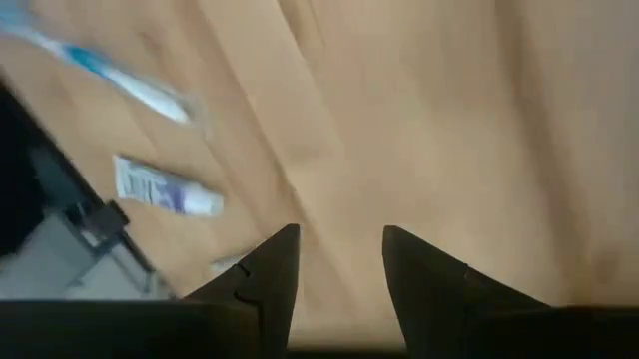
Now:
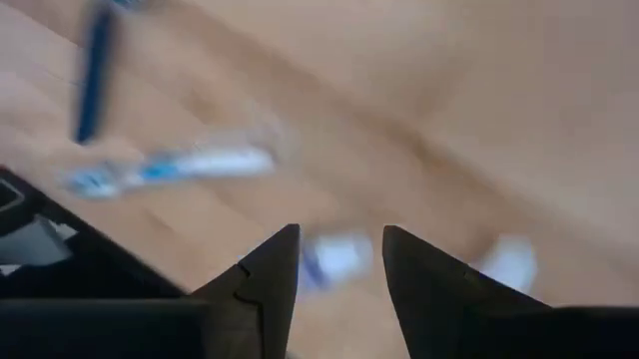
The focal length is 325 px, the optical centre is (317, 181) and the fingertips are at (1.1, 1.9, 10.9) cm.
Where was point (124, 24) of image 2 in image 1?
out of view
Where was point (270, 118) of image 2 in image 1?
[199, 94]
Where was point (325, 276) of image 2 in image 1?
[187, 209]
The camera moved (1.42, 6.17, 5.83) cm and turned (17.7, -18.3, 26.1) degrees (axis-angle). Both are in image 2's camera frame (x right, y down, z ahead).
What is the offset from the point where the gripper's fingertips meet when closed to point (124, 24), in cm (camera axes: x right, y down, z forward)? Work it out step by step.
Match in image 1: out of view, so can't triangulate
Depth ≈ 16.5 cm
Right of the camera ≈ -9.9 cm
Down from the camera ≈ -8.1 cm
Offset = (right, down, depth) - fingertips = (-9.9, -8.1, 16.5) - (1.1, 1.9, 10.9) = (-11.0, -10.0, 5.6) cm
Would closing now pinch that exact spot? no
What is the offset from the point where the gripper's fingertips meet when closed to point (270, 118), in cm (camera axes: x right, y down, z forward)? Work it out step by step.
Match in image 1: (199, 94)
Lens distortion: small
Without the rotation = (199, 94) rotated by (-17.7, 18.3, -26.1) degrees = (304, 229)
Disparity in y = 229 - 118 = 111 px
Pixels from centre = 229 - 181 = 48 px
Depth = (focal length * move down - pixels from centre * move ahead) / disparity = (325 * 6.17 - 48 * 5.83) / 111 = (2005.25 - 279.84) / 111 = 1725.41 / 111 = 15.5 cm
Right of the camera = (x - centre x) * depth / focal length = (270 - 317) * 15.5 / 325 = -2.2 cm
Down from the camera = (y - centre y) * depth / focal length = (118 - 181) * 15.5 / 325 = -3.0 cm
Offset = (right, down, depth) - fingertips = (-2.2, -3.0, 15.5) - (1.1, 1.9, 10.9) = (-3.3, -4.9, 4.6) cm
Would closing now pinch that exact spot? no
